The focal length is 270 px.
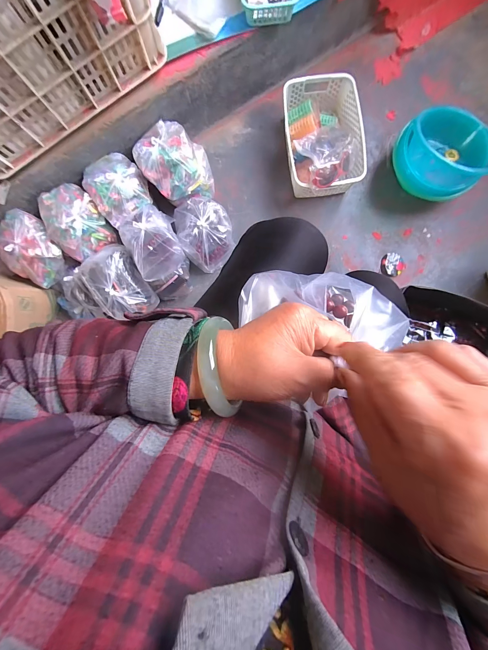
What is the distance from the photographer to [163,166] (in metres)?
0.644

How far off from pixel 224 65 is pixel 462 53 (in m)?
0.780

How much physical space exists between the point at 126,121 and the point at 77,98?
0.107 meters

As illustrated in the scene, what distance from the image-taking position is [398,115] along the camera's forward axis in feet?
2.722

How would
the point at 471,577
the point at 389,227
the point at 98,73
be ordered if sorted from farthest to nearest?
the point at 389,227
the point at 98,73
the point at 471,577

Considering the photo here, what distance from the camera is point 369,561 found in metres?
0.177

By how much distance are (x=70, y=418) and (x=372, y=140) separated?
102.0 centimetres

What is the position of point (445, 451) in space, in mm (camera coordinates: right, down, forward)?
(83, 52, 112)

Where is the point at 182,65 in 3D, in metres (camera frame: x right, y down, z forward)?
(-0.144, -0.602, 0.630)

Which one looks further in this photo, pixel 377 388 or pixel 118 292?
pixel 118 292

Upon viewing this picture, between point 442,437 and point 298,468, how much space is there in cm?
10.9

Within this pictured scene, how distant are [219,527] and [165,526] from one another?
2.8 centimetres

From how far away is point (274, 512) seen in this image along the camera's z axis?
0.570ft

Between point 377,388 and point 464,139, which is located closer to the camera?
point 377,388

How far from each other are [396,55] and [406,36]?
67 mm

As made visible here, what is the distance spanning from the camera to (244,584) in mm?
120

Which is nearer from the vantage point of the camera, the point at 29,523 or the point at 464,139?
the point at 29,523

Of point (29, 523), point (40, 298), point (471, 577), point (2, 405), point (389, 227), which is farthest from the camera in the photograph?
point (389, 227)

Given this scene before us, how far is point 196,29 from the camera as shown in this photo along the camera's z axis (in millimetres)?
618

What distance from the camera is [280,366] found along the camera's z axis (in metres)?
0.173

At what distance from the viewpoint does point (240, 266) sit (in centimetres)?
39.6

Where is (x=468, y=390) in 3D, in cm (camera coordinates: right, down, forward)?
(10.6, 3.1, 12.8)

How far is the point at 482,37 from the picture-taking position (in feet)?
2.781
